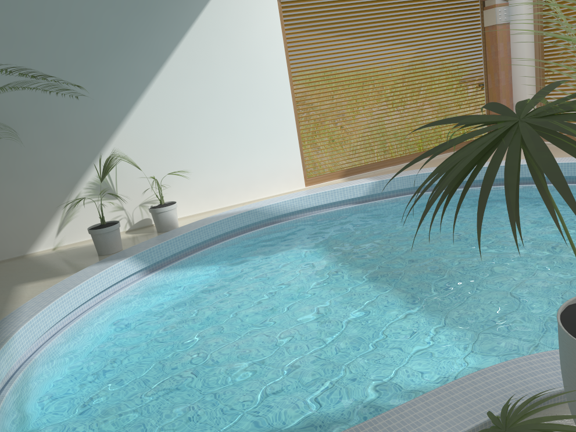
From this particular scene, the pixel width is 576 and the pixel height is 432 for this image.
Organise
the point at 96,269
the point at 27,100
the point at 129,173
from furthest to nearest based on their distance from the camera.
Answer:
the point at 129,173 > the point at 27,100 > the point at 96,269

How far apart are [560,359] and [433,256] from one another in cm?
339

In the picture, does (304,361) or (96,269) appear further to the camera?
(96,269)

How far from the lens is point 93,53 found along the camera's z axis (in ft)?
23.6

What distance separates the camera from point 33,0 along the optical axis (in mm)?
6831

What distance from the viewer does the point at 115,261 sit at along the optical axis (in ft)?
20.0

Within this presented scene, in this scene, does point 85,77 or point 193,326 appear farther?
point 85,77

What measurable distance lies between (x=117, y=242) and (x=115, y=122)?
186 centimetres

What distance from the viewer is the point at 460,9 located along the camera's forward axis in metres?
14.0

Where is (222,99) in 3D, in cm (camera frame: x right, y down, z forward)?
(-101, -180, 800)

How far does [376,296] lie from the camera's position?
15.8 ft

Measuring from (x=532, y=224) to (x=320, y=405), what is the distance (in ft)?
13.0

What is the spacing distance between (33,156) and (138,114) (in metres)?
1.55

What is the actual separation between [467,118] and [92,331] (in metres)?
4.74

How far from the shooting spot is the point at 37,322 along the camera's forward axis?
15.7ft

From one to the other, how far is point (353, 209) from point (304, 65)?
2.70 meters

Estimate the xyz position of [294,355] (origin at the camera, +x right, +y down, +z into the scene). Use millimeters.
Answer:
(50, 1089, 4019)

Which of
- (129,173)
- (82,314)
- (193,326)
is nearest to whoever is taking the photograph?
(193,326)

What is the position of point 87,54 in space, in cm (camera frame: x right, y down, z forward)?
(-279, -224, 719)

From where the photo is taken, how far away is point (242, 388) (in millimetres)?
3691

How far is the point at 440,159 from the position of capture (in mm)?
9508

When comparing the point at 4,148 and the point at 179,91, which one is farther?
the point at 179,91

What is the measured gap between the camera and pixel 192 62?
773cm
